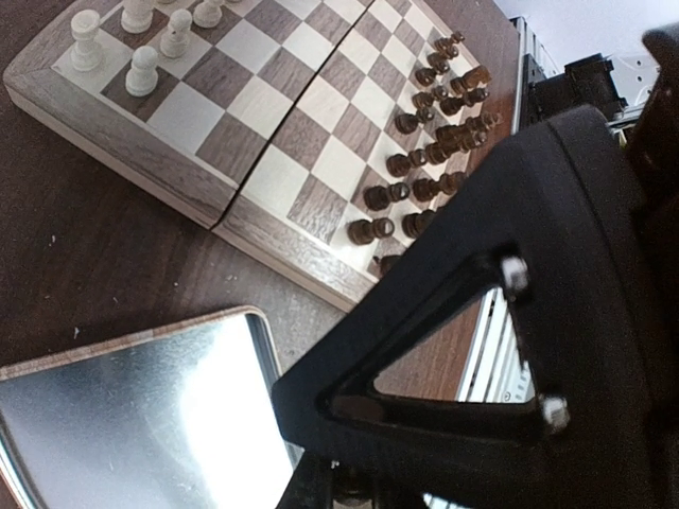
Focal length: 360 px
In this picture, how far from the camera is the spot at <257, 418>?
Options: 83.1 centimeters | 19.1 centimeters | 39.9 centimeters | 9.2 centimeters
19.1 centimeters
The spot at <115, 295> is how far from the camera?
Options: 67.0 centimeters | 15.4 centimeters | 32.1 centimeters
15.4 centimeters
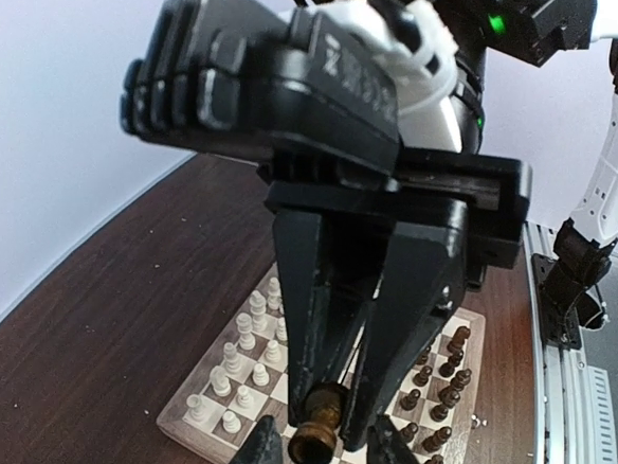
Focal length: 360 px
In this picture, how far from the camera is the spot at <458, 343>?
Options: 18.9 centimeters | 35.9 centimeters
35.9 centimeters
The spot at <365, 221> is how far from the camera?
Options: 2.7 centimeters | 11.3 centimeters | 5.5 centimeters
11.3 centimeters
